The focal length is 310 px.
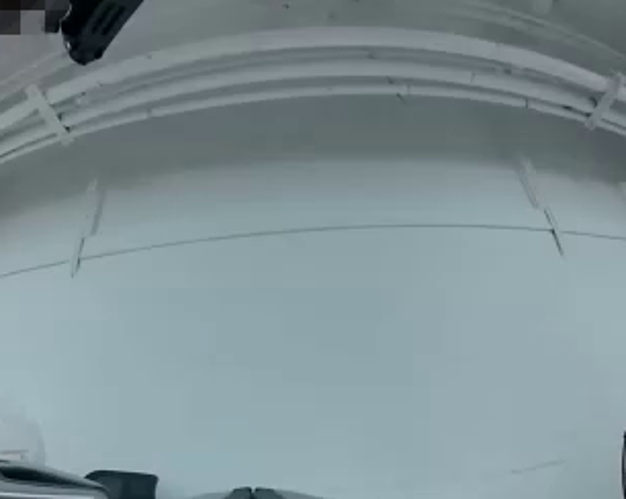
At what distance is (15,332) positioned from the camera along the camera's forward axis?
115.3 cm

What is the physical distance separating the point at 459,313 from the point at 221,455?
1102 mm

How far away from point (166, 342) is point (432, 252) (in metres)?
1.23

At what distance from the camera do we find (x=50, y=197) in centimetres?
169.9

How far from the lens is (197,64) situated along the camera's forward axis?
1435 mm

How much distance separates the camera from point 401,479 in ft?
2.88

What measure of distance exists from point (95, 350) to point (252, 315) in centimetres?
75.3

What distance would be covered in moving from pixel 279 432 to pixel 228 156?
4.855 feet

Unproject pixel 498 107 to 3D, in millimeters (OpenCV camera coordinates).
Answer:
(1304, -1055, 2133)

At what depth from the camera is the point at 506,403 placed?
1037 millimetres

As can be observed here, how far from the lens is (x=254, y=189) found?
1612mm

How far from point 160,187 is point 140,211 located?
189 millimetres

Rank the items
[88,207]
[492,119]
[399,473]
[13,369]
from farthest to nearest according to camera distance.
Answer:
[492,119] → [88,207] → [13,369] → [399,473]

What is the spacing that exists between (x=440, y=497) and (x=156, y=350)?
1.26m

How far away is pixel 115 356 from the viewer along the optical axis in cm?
110.0

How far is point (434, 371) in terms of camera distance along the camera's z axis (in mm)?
1106

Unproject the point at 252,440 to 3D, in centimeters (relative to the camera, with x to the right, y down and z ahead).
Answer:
(-20.1, 67.4, 93.6)

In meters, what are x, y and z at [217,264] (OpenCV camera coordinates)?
(-0.422, 0.057, 1.355)

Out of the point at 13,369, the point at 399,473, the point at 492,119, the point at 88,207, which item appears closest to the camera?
the point at 399,473

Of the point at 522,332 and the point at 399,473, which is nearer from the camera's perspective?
the point at 399,473

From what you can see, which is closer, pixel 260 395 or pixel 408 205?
pixel 260 395

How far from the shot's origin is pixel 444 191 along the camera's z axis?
162.4cm

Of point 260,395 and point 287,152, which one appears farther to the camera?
point 287,152
